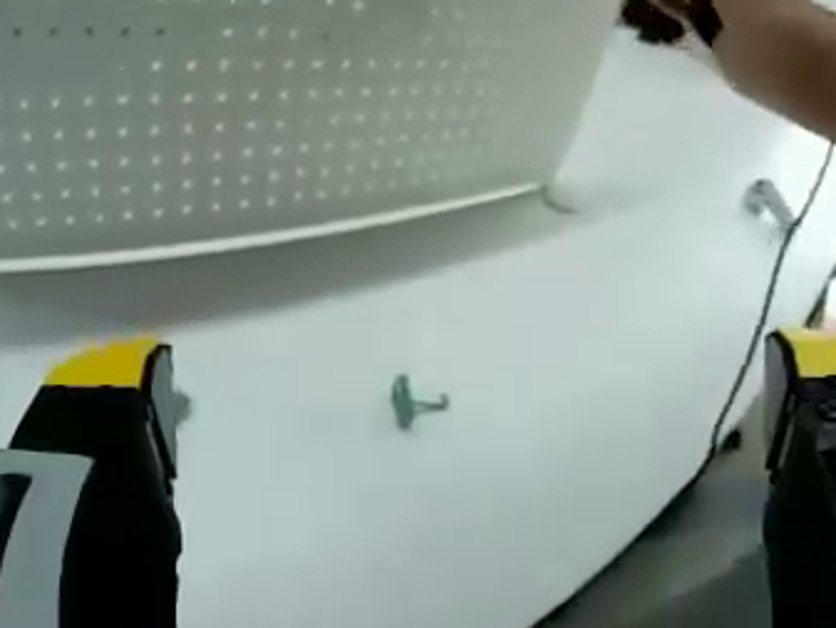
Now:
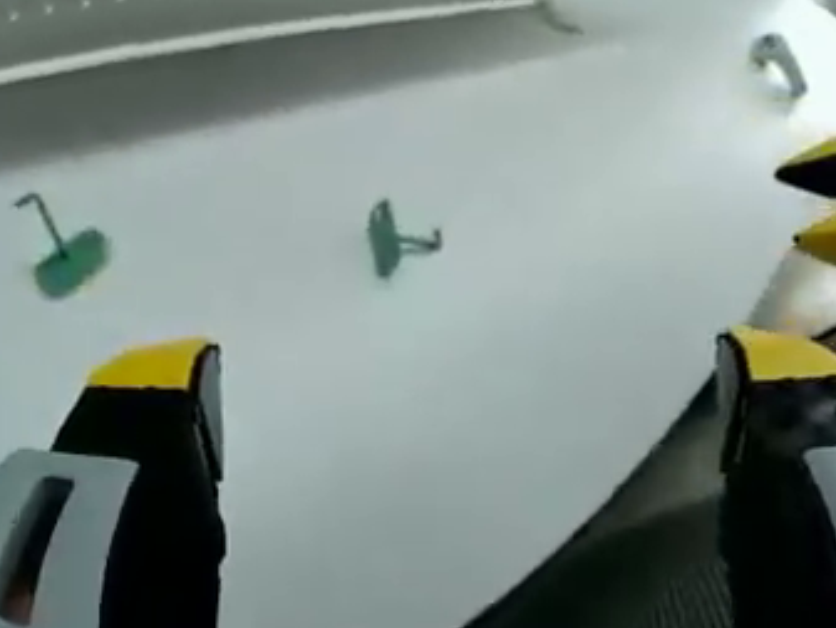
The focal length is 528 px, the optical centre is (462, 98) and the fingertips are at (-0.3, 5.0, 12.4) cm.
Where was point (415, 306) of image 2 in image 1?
[425, 453]
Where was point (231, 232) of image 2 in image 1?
[281, 396]
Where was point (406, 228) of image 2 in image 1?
[419, 395]
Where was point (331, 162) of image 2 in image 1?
[358, 342]
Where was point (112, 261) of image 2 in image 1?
[186, 414]
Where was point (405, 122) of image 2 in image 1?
[421, 308]
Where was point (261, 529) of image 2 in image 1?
[271, 608]
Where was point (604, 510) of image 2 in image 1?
[581, 595]
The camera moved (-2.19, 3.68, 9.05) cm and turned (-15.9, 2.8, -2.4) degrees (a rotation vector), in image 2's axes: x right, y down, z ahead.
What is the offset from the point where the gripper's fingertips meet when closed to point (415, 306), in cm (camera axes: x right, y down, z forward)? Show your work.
Match in image 1: (425, 453)
Lens distortion: too large to triangulate
Estimated depth ≈ 25.8 cm
Right of the camera ≈ -2.4 cm
Down from the camera ≈ 10.8 cm
Offset = (right, down, depth) - fingertips = (-2.4, 10.8, 25.8) - (-0.3, 5.0, 12.4) = (-2.1, 5.8, 13.4) cm
Between the fingers? no
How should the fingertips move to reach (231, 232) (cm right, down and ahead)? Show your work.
Match in image 1: (281, 396)
Lens distortion: too large to triangulate
Estimated depth ≈ 25.4 cm
Right of the camera ≈ -12.2 cm
Down from the camera ≈ 7.1 cm
Offset = (right, down, depth) - fingertips = (-12.2, 7.1, 25.4) - (-0.3, 5.0, 12.4) = (-11.9, 2.1, 13.0) cm
Between the fingers? no
